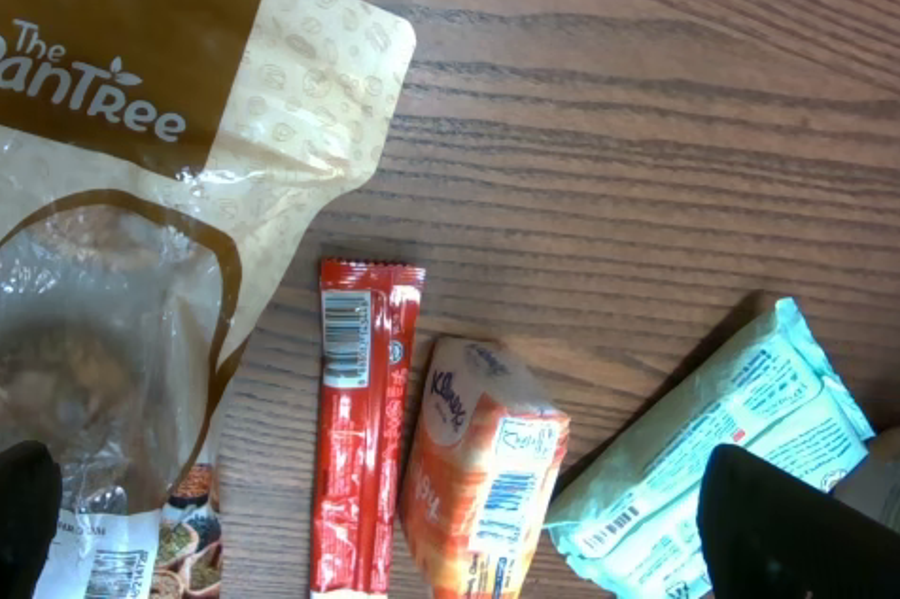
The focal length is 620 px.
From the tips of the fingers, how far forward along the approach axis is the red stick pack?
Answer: 4.0 inches
